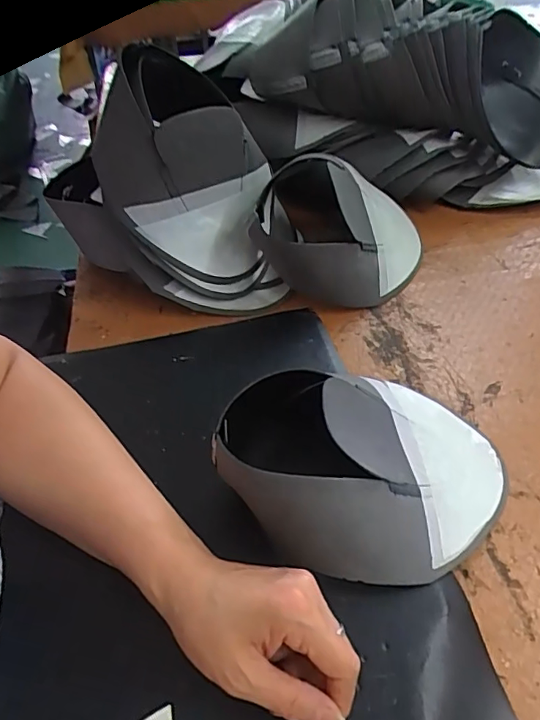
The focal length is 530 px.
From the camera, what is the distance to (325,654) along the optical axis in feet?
0.957

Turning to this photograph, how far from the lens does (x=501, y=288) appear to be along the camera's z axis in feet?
2.010

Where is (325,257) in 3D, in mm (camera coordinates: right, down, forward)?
(57, -106, 550)

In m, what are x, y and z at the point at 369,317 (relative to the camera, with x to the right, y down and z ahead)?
(0.110, -0.047, 0.585)

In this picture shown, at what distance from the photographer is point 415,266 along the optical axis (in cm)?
64.4

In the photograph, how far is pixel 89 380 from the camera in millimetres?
501

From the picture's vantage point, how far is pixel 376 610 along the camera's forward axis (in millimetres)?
355

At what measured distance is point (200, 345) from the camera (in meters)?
0.538

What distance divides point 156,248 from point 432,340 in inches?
12.05

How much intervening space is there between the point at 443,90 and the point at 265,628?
64.6cm

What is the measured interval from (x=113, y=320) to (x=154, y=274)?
77 mm

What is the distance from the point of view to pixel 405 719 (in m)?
0.316

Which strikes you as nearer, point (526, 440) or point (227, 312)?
point (526, 440)

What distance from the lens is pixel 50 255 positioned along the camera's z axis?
6.132ft

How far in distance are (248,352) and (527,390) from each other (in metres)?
0.273

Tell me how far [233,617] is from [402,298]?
1.343 feet

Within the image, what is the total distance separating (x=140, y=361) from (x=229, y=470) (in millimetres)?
197

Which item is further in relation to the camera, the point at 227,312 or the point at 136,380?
the point at 227,312

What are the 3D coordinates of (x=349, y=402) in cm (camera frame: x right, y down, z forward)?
(6.3, 3.3, 41.9)

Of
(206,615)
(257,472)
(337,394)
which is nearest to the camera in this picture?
(206,615)

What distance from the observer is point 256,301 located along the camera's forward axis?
0.596 m

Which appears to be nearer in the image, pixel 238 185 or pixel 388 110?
pixel 238 185

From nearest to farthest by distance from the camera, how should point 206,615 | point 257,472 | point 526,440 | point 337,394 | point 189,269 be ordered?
point 206,615
point 257,472
point 337,394
point 526,440
point 189,269
